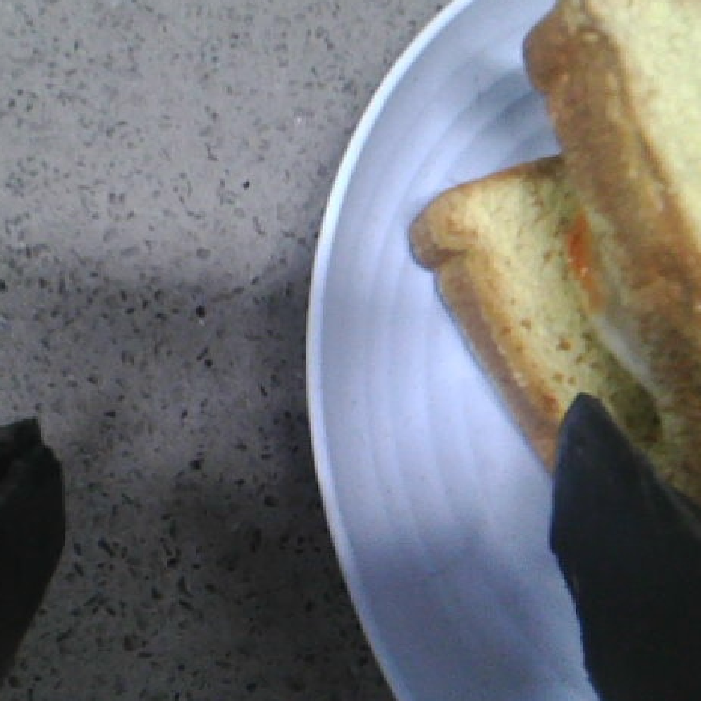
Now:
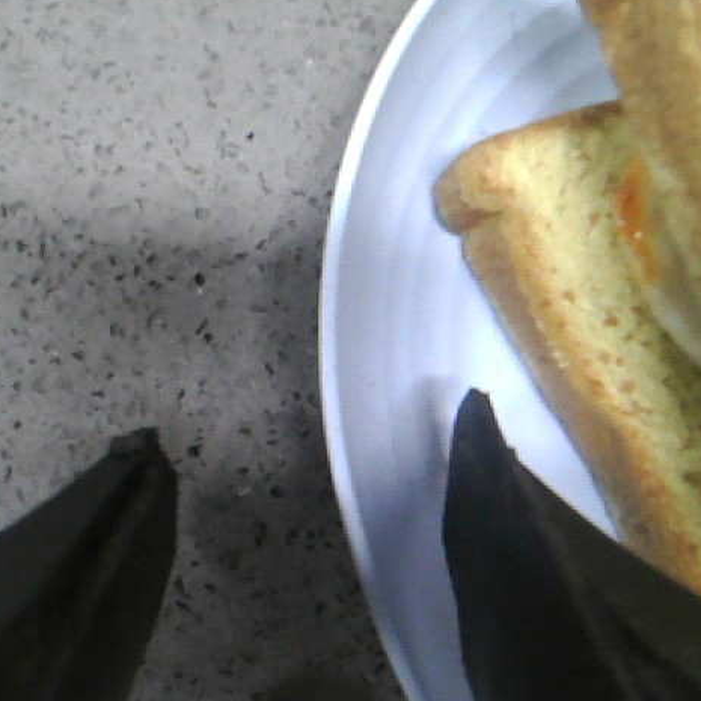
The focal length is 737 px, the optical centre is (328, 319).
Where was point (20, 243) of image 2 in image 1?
[42, 280]
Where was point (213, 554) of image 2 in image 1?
[212, 557]
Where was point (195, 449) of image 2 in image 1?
[196, 463]
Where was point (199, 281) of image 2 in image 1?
[200, 313]
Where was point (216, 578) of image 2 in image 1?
[215, 579]
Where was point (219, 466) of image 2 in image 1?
[218, 478]
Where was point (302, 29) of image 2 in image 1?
[292, 91]
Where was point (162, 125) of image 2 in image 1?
[168, 176]
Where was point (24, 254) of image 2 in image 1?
[46, 290]
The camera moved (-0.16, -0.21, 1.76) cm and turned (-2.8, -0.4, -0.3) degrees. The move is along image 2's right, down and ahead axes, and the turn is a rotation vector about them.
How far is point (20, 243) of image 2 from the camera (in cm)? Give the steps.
In image 1: (42, 280)
Lens distortion: small
Corrected for the turn = (42, 280) rotated by (2.8, 0.4, 0.3) degrees = (47, 242)
Shift in x = 47 - 20 = 27 px
Pixels from centre = 47 - 328 = -281 px
Depth = (focal length * move right - pixels from centre * move ahead) / shift = (737 * (-0.16) - (-281) * 1.76) / 27 = (-117.92 - (-494.56)) / 27 = 376.64 / 27 = 13.9 cm
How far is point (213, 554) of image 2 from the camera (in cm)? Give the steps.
In image 1: (212, 557)
Lens distortion: small
Corrected for the turn = (212, 557) rotated by (2.8, 0.4, 0.3) degrees = (218, 517)
Shift in y = 517 - 554 = -37 px
Pixels from centre = 517 - 319 = 198 px
Depth = (focal length * move down - pixels from centre * move ahead) / shift = (737 * (-0.21) - 198 * 1.76) / (-37) = (-154.77 - 348.48) / (-37) = -503.25 / (-37) = 13.6 cm
